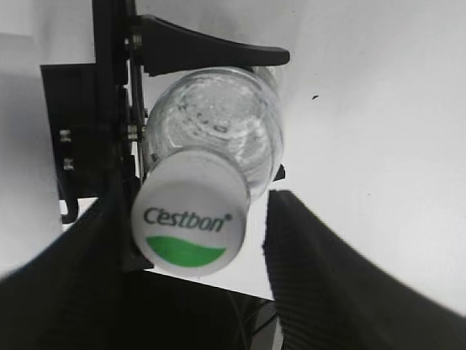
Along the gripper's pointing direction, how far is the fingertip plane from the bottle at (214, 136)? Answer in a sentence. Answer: Only counting the approach direction, the bottle at (214, 136) is forward of the fingertip plane by 4.6 centimeters.
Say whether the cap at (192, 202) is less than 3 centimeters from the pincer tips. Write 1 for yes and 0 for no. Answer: 1
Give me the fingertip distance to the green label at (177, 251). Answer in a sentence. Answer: The separation between the fingertips and the green label at (177, 251) measures 1.2 centimeters.
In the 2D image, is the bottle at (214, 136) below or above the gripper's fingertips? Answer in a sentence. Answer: The bottle at (214, 136) appears above the gripper's fingertips in the 2D image.
